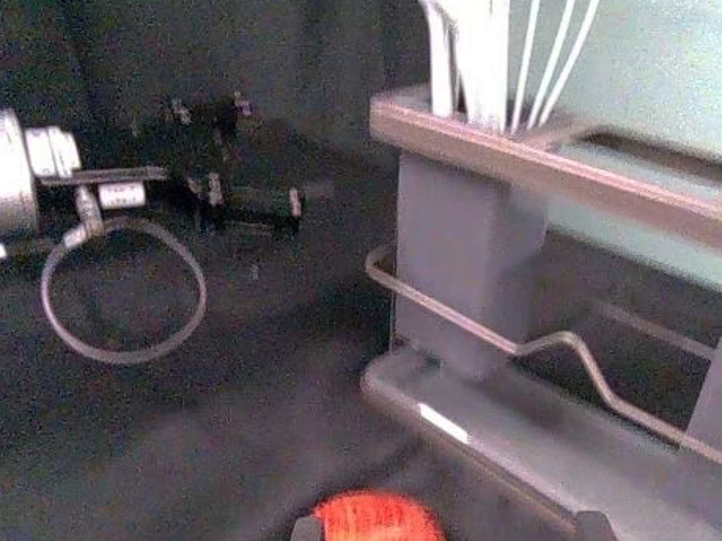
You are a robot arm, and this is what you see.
closest to lens, pixel (607, 65) or pixel (387, 316): Pixel (387, 316)
pixel (95, 183) vs pixel (545, 499) depth delta: 51 mm
pixel (257, 156) camera range: 690 mm
pixel (504, 511) range from camera: 275 mm
pixel (225, 493) camera range: 290 mm
Euclidean distance pixel (607, 65) to pixel (225, 493): 681 mm
